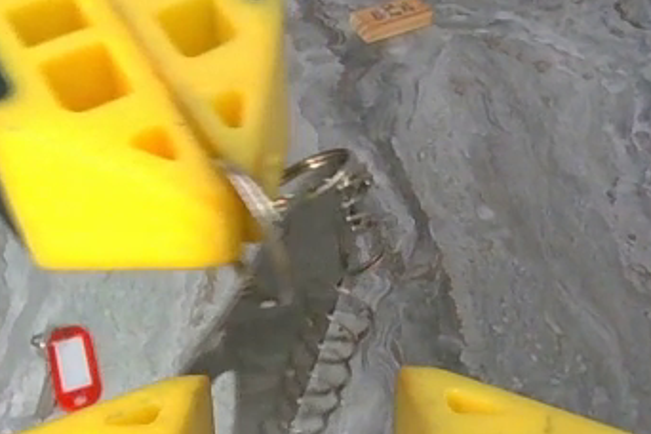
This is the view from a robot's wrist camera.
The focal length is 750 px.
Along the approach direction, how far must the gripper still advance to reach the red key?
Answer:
219 mm.
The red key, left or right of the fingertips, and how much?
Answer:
114 mm left.
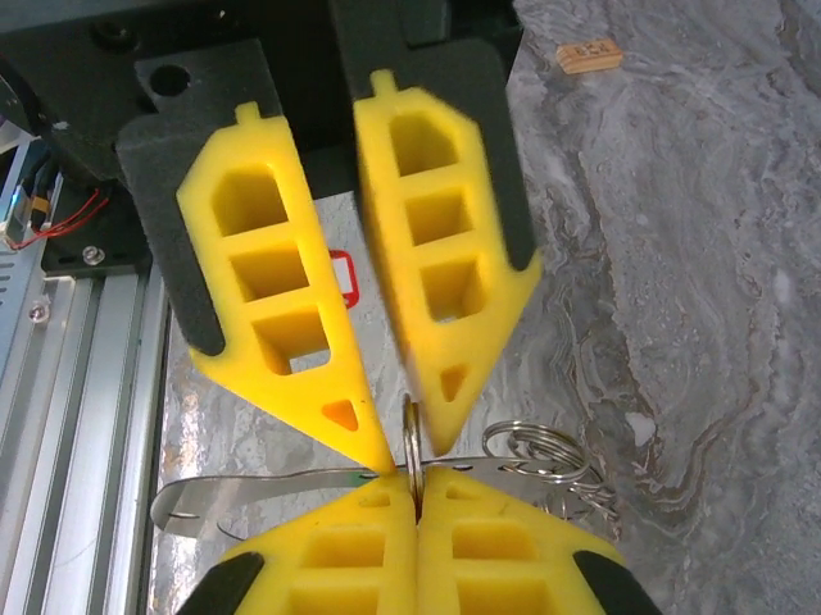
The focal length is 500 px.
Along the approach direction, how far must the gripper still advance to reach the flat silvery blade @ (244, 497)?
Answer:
136 mm.
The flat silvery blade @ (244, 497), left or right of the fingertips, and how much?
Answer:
94 mm left.
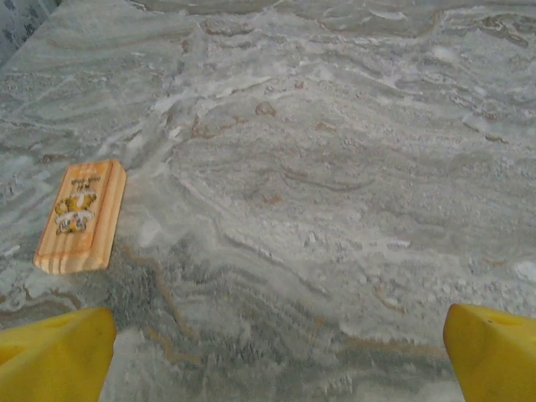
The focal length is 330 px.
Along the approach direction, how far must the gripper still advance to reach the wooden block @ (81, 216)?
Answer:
74 mm.
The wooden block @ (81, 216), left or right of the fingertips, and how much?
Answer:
97 mm left.
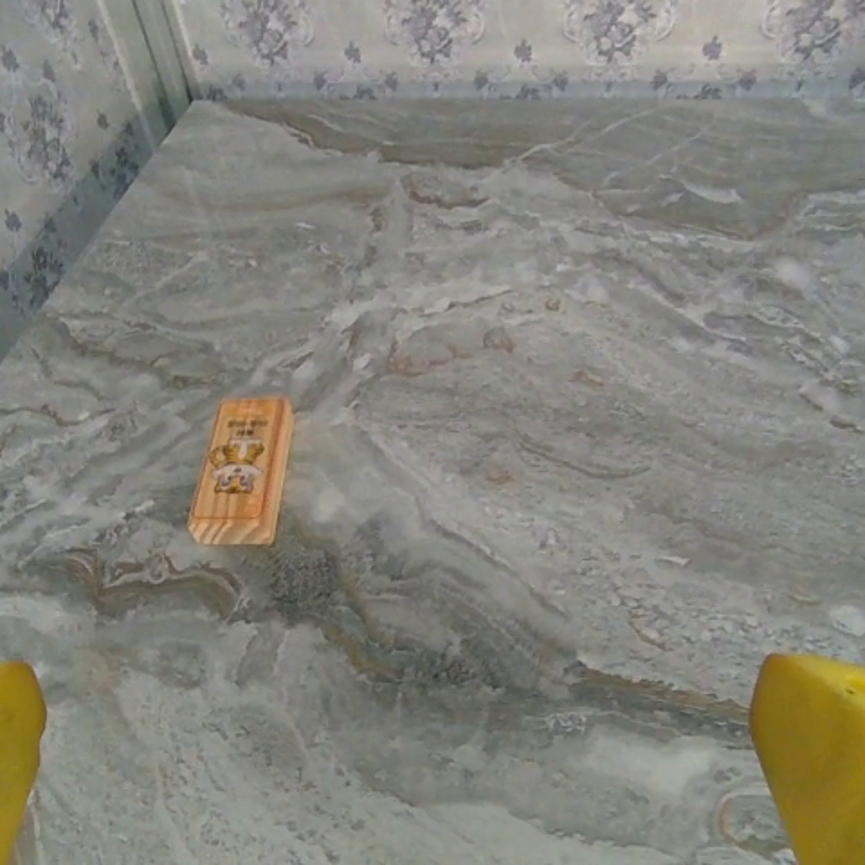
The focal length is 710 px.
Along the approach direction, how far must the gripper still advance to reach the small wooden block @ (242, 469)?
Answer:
166 mm.
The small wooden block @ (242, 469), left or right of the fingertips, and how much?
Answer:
56 mm left.
